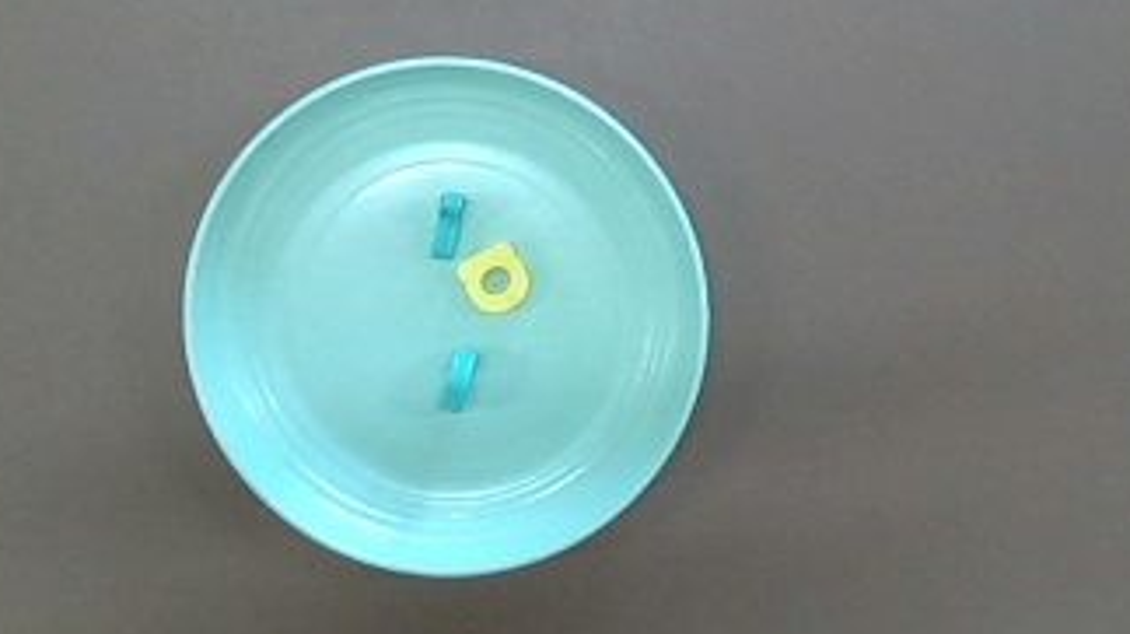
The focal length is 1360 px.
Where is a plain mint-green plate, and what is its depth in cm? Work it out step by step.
Location: (327, 324)
Edge pixels: (187, 318), (708, 318)
Span in the image = 708 - 187 = 521 px
Physical span ≈ 19.7 cm
Depth = focal length · physical span / span in the image = 1360 · 19.7 / 521 = 51.4 cm
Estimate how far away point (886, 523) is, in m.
0.555
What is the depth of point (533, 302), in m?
0.533
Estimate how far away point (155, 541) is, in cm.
54.5
